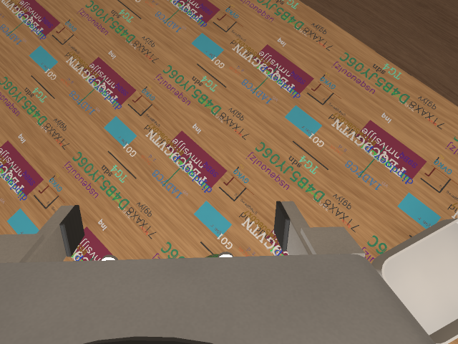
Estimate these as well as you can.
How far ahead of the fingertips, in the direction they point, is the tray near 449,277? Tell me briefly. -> Still 16.0 cm.
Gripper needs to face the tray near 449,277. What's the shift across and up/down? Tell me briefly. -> Jog 31.9 cm right and 19.1 cm down.
